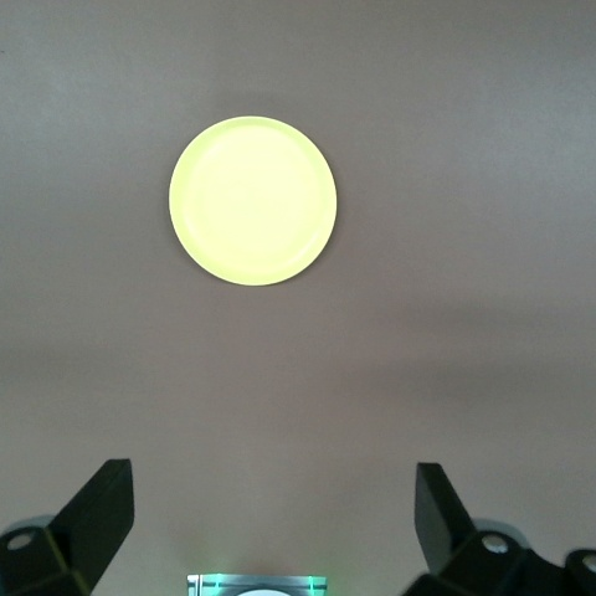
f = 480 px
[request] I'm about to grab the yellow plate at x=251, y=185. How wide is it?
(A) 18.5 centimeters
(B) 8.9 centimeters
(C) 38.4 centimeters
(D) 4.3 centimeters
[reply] A
